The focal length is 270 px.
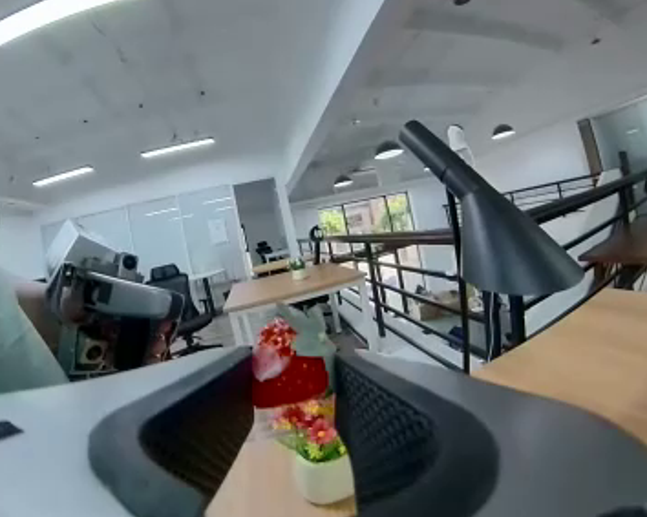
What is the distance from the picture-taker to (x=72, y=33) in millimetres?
1628

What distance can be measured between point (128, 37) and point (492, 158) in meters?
7.819

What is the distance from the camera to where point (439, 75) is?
14.564ft

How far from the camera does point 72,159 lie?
4.056 meters

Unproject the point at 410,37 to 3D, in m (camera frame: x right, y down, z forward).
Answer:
(1.346, -3.155, 3.192)

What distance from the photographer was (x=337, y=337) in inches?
109.58

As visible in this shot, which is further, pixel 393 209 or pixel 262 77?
pixel 393 209

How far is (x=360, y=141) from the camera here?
618.1cm

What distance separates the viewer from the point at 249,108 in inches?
182.01

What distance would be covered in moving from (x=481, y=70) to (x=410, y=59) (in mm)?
1862

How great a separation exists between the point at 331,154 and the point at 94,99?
5.032 m

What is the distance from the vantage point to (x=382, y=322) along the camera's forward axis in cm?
233.7

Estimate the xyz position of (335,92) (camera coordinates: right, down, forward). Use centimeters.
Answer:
(11.1, -127.8, 189.7)

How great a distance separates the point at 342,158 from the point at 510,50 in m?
4.288

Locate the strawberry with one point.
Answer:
(287, 373)

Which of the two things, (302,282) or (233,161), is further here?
(233,161)

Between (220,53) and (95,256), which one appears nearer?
(95,256)

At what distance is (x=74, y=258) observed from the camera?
0.739ft
